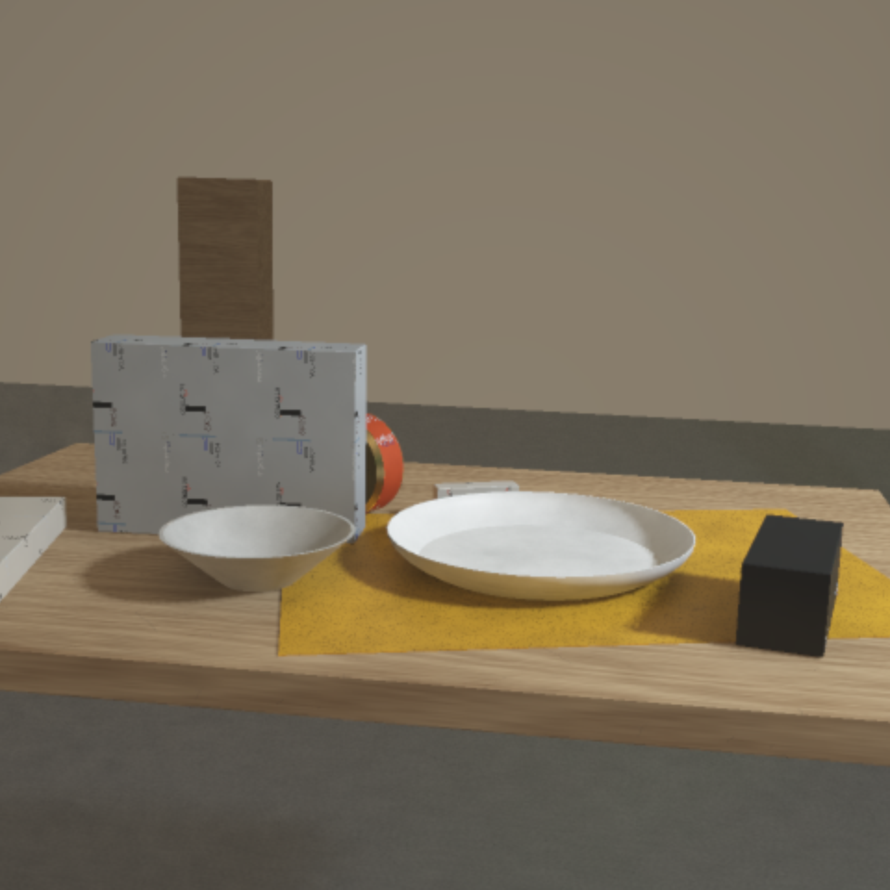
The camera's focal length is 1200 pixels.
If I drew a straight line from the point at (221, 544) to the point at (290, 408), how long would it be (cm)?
Around 11.8cm.
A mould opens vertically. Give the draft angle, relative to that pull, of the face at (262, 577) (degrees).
Around 49 deg.
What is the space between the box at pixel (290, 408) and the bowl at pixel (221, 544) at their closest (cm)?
Around 3.0cm.
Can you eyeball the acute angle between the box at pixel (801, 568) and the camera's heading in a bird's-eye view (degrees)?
Around 21 deg.
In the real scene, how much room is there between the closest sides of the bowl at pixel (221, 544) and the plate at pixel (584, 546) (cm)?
Around 2.8cm.
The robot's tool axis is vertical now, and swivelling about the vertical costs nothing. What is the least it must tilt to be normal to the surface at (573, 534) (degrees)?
Around 2 deg.
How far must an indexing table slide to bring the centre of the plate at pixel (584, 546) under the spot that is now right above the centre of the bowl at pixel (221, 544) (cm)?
Around 20.7cm.
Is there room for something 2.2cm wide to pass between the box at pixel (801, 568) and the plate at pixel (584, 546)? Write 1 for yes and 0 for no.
1
